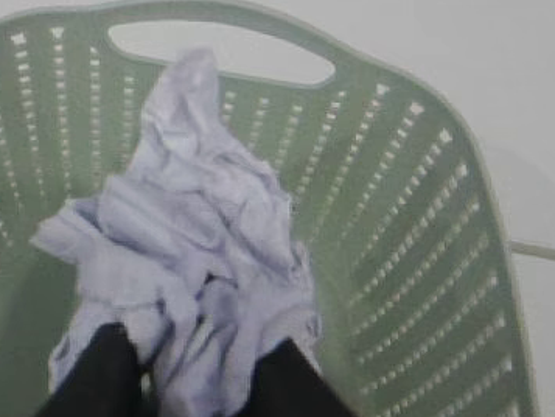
1. gripper to the crumpled white waste paper at pixel (x=188, y=246) move?? left right up down fwd back
I need it in centimetres.
0.1cm right, then 1.7cm up, then 0.1cm forward
